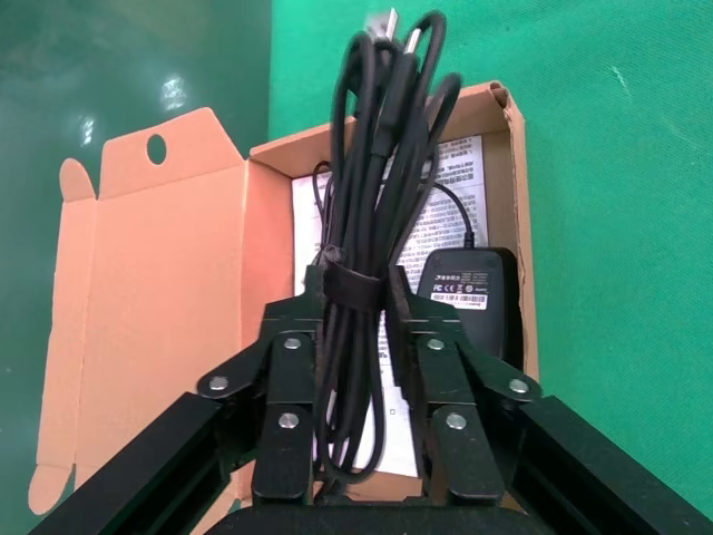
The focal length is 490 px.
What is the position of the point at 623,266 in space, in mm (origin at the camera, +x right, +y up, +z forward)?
(136, 0, 256)

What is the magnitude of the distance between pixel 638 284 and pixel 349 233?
0.571ft

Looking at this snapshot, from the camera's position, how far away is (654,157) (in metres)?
0.254

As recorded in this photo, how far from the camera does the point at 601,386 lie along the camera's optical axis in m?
0.254

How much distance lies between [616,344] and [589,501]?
0.618 ft

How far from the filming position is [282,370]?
10.9 cm

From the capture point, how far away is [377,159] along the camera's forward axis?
0.500ft

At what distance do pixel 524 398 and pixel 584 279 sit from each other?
180 mm

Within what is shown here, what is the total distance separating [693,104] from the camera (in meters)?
0.248

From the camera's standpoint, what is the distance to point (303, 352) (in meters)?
0.115

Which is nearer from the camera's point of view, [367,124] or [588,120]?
[367,124]

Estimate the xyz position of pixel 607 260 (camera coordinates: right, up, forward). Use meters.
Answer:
(0.130, 0.004, 0.259)

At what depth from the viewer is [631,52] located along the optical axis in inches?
10.37

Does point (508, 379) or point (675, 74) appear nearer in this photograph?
point (508, 379)

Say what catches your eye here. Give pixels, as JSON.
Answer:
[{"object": "white leaflet", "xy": [461, 167]}, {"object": "black mouse", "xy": [464, 292]}, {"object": "data cable", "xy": [378, 144]}]

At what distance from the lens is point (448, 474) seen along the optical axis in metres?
0.082

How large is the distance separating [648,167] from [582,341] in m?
0.095
